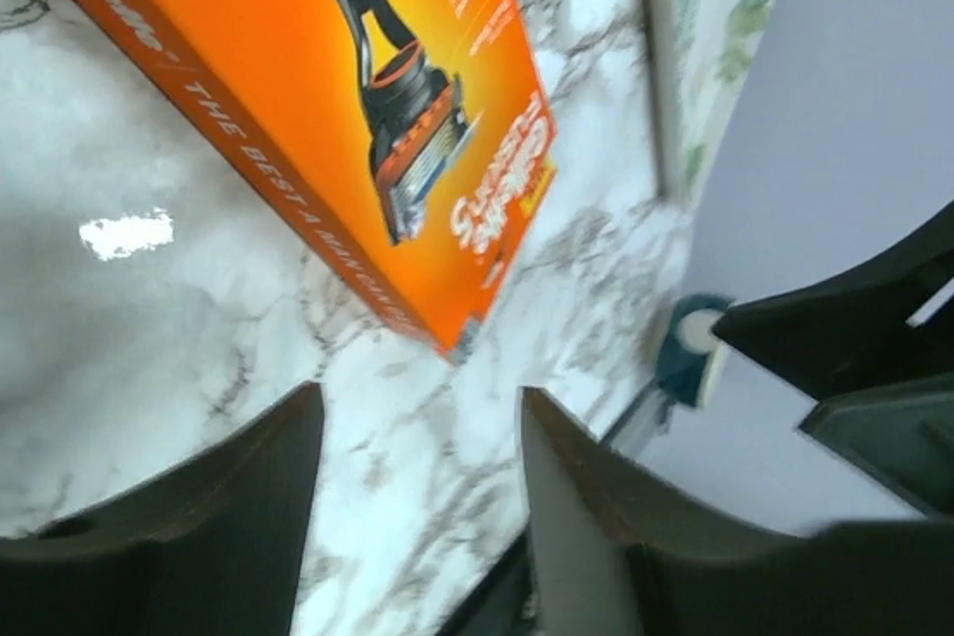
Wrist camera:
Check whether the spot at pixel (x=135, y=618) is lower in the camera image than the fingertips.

yes

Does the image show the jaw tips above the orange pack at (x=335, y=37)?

no

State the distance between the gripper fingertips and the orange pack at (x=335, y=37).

8.3 centimetres

